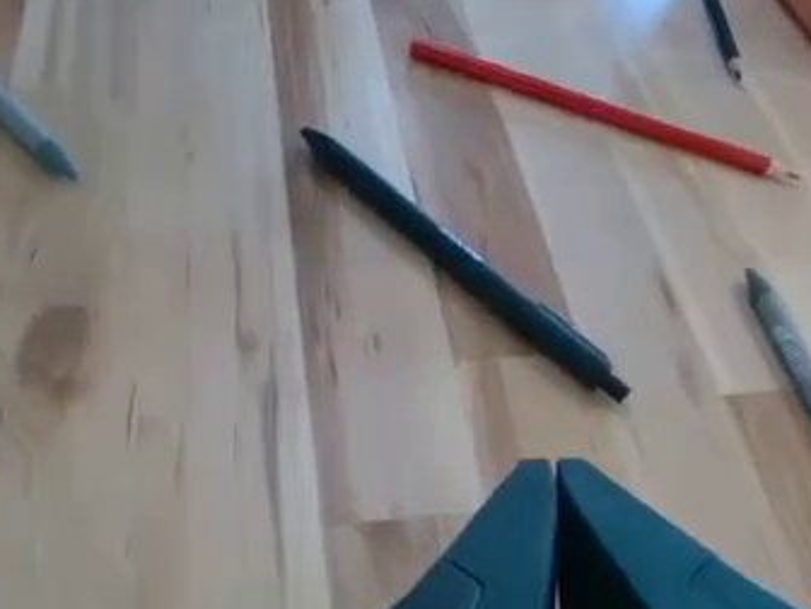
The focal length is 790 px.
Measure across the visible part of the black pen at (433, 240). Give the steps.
Physical size ≈ 14.2 cm
Opposite edges: (303, 136), (625, 394)
Size in pixels = √((625 − 303)² + (394 − 136)²) = 413 px
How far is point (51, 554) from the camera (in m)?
0.176
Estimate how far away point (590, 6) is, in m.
0.386
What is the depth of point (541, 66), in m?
0.344
